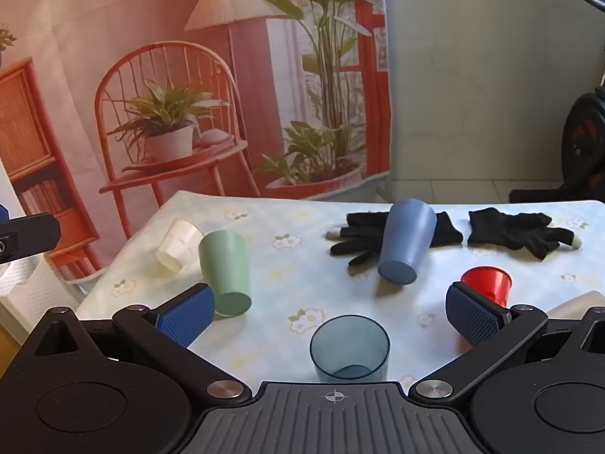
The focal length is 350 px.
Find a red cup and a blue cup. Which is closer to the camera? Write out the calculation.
Red cup: at (493, 282), depth ≈ 35.3 cm
Blue cup: at (411, 222), depth ≈ 44.9 cm
Comparison: 35.3 < 44.9
Closer: red cup
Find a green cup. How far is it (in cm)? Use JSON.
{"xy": [224, 256], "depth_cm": 42.4}
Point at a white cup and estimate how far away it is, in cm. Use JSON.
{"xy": [179, 248], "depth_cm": 47.3}
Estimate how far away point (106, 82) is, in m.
0.708
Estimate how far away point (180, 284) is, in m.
0.466
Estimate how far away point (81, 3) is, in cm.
57.5
